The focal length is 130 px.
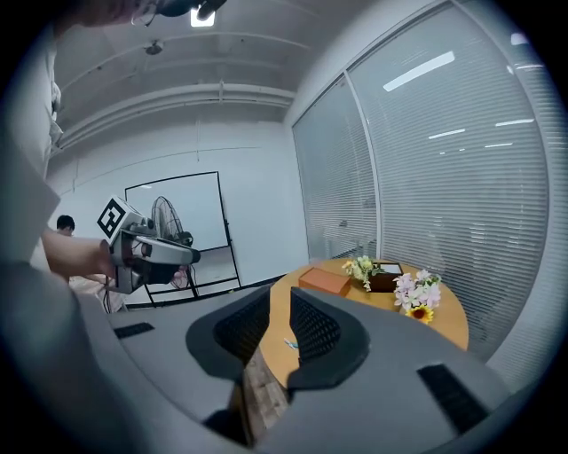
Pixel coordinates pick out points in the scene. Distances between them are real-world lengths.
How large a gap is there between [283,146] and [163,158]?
5.958ft

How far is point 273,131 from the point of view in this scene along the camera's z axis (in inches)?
76.43

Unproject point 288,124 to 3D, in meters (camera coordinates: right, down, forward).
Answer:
(0.101, -1.562, 1.816)

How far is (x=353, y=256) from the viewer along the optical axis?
1237 millimetres

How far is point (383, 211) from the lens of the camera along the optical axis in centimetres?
88.2

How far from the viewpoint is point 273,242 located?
2043 millimetres

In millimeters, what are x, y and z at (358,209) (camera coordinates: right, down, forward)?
(684, -131, 1102)

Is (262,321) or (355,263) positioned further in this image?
(355,263)

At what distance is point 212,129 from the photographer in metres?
1.609

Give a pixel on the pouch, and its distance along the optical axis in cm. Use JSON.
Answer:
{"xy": [289, 342], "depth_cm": 39.8}

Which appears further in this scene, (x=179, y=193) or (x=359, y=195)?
(x=179, y=193)

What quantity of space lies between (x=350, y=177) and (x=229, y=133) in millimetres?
1790

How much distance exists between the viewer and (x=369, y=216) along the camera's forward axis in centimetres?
100.8

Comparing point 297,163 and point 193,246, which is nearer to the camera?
point 193,246

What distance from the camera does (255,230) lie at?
193.3 centimetres

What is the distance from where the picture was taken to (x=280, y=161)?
78.87 inches

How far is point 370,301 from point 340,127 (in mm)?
1415

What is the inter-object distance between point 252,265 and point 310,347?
2.016 metres
